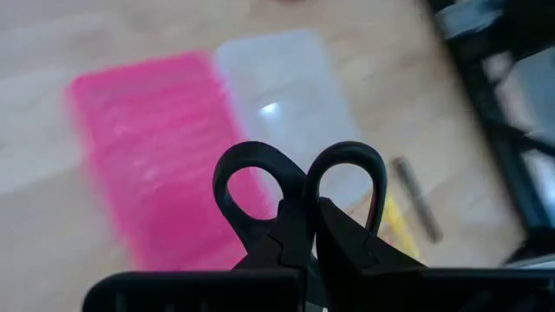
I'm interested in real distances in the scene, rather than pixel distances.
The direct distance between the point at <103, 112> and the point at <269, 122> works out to 17.7 cm.
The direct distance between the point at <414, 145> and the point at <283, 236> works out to 44.1 cm.
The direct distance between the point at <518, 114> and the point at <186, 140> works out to 68.0 cm.
